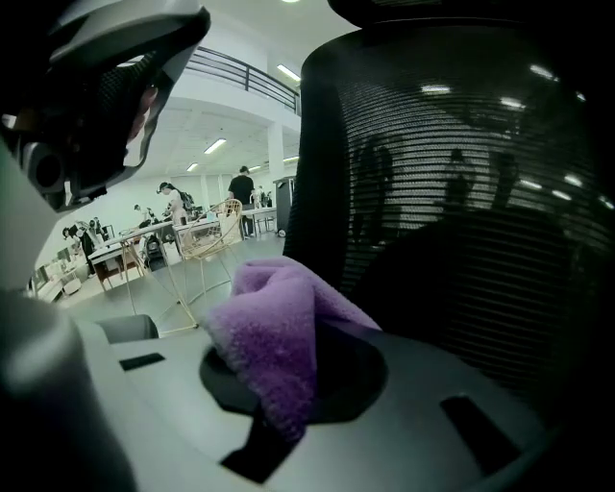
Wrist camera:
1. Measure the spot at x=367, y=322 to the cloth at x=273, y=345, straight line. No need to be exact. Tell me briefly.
Just about 6 cm.
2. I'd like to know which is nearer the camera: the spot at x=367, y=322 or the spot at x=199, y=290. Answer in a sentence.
The closer one is the spot at x=367, y=322.
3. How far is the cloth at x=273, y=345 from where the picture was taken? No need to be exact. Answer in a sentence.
The cloth at x=273, y=345 sits about 6 cm away.
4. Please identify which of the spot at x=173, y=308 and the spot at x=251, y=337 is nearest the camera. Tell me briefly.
The spot at x=251, y=337, by the look of it.
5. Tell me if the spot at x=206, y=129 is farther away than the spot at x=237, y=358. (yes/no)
yes
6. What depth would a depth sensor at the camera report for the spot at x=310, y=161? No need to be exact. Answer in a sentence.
It's 12 cm away.
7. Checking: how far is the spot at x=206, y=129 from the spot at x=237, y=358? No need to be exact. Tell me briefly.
Somewhere around 384 cm.
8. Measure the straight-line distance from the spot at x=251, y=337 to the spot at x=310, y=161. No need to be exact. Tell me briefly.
14 cm or so.
